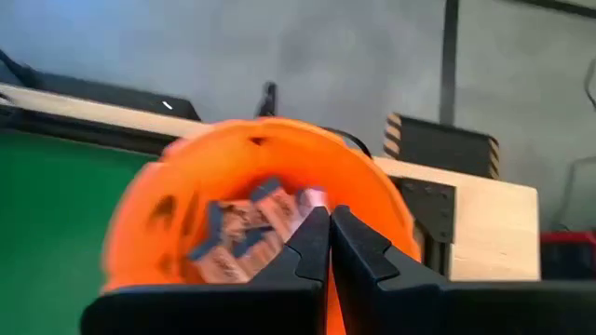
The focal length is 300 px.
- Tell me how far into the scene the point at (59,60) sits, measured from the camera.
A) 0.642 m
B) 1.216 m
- B)
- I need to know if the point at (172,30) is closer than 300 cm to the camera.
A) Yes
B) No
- A)
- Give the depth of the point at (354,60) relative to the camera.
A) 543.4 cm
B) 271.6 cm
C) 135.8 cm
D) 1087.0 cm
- C)
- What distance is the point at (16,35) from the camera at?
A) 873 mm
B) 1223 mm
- B)
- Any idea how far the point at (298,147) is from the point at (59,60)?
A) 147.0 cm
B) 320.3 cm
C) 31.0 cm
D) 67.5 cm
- A)
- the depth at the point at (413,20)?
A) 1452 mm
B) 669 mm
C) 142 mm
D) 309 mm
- A)
